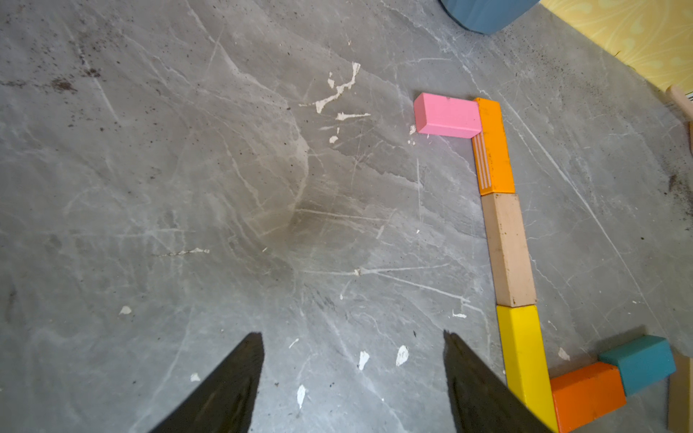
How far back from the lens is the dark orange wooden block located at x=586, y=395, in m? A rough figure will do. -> Depth: 0.20 meters.
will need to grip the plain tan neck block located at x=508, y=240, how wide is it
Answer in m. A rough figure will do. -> About 0.03 meters.
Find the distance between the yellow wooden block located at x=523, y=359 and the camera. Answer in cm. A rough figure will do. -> Somewhere near 19 centimeters.
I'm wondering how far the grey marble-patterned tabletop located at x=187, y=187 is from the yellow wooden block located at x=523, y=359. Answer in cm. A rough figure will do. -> Roughly 27 centimeters.
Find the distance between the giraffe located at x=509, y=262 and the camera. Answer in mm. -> About 201 millimeters from the camera.
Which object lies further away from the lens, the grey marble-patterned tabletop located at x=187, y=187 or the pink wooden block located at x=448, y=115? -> The pink wooden block, it's more distant.
